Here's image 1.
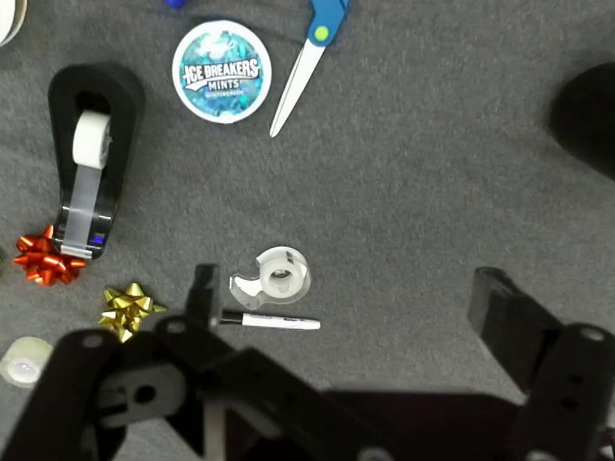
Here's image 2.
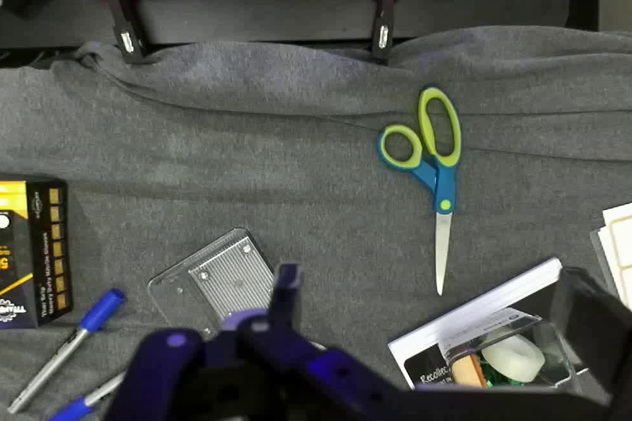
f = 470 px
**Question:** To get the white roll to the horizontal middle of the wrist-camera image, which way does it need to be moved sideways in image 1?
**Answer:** right

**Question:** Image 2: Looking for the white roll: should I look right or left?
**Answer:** right

